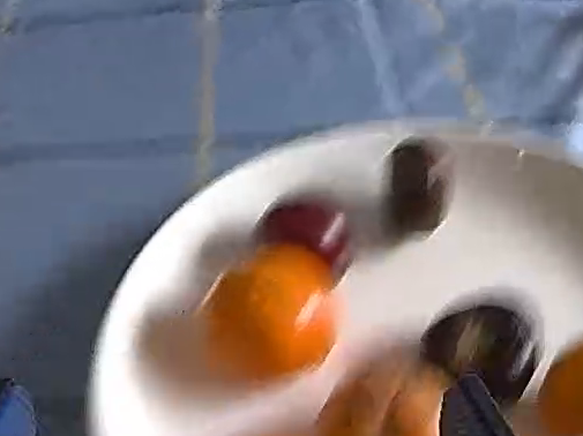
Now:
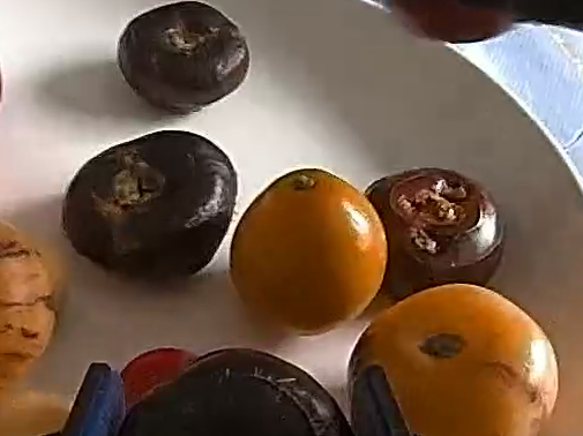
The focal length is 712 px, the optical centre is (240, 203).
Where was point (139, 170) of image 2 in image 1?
[476, 335]
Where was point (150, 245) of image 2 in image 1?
[487, 382]
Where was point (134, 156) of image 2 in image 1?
[472, 324]
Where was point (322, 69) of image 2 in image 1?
[582, 230]
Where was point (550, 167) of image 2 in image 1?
out of view
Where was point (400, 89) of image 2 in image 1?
out of view
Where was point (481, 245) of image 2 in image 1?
out of view
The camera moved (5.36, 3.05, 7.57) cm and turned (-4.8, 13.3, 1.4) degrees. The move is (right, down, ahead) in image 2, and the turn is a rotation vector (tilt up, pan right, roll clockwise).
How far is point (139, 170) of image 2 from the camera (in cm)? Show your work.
In image 1: (476, 335)
Lens distortion: too large to triangulate
Estimated depth ≈ 18.6 cm
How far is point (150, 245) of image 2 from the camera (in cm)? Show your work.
In image 1: (487, 382)
Lens distortion: too large to triangulate
Estimated depth ≈ 17.6 cm
